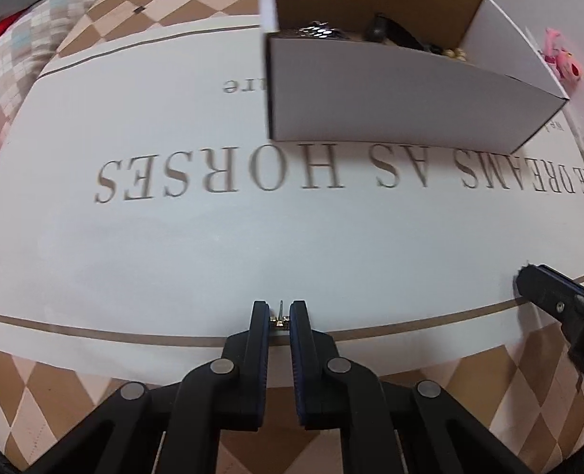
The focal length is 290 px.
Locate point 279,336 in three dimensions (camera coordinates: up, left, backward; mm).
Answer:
(-45, 5, -128)

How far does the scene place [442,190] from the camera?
0.155 metres

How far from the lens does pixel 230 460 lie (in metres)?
0.108

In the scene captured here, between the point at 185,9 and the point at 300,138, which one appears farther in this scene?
the point at 185,9

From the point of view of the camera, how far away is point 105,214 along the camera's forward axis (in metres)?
0.140

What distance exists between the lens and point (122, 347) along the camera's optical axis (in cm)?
12.1

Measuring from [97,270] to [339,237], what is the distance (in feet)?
0.425

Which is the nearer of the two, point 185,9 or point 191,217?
point 191,217

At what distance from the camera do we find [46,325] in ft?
0.389

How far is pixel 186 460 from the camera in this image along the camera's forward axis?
0.044 metres

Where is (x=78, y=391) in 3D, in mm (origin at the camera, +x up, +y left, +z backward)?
(-86, 115, -110)

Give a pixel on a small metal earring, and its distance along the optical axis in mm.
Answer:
(280, 319), 130 mm

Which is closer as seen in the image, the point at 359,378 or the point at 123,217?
the point at 359,378

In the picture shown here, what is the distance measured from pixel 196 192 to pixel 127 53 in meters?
0.162

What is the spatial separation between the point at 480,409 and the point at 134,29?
39.7cm

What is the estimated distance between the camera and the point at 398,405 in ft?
0.222

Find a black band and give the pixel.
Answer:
[393,31]

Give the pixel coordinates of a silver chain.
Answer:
(317,31)

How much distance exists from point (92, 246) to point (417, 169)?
0.191 m

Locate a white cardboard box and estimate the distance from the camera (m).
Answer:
(397, 100), 0.124 m

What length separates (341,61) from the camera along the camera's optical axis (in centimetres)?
10.2
